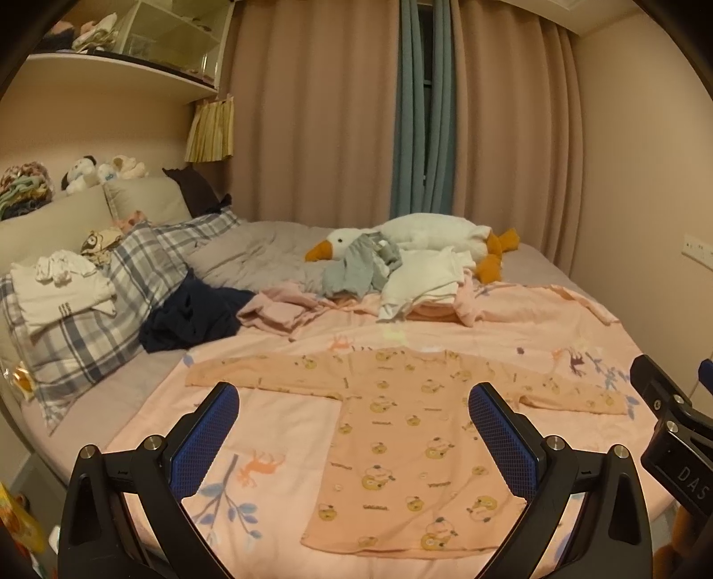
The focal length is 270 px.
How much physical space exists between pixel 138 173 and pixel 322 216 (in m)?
1.078

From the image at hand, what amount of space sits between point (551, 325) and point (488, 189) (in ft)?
3.148

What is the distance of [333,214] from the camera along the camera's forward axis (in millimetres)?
1549

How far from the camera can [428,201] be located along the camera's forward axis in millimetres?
1407

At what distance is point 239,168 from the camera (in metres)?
1.441

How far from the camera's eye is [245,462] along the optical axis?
1.138ft

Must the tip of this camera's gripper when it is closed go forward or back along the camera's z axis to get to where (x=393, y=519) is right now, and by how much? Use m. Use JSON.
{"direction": "forward", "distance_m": 0.146}

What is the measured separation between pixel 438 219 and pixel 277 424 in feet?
3.216

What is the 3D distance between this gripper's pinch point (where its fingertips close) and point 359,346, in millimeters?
538

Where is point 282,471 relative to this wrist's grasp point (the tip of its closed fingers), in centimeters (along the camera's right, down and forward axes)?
(-10.8, 21.2, 21.4)

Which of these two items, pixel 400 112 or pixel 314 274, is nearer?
pixel 314 274

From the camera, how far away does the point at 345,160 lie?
55.04 inches

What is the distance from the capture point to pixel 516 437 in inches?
2.81

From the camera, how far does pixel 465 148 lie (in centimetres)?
124.0

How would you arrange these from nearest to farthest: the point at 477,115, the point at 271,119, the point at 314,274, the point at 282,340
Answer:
the point at 282,340 < the point at 314,274 < the point at 477,115 < the point at 271,119

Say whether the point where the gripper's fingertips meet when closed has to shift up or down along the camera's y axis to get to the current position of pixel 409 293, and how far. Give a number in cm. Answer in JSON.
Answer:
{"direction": "up", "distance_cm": 6.9}

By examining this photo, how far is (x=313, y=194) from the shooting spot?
4.965 feet

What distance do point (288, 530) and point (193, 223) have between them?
3.965ft

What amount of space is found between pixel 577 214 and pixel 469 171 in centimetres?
81.6

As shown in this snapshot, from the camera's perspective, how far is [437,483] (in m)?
0.325

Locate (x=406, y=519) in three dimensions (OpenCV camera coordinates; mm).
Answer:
(66, 280, 276)

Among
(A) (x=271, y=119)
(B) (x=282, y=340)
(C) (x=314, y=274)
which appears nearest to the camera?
(B) (x=282, y=340)

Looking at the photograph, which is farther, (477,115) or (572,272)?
(572,272)

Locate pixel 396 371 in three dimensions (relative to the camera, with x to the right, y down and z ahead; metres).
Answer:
(0.089, 0.142, 0.575)

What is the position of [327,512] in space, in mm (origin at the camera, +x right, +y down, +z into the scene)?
(-37, 273, 285)

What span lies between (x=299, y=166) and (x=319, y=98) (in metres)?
0.439
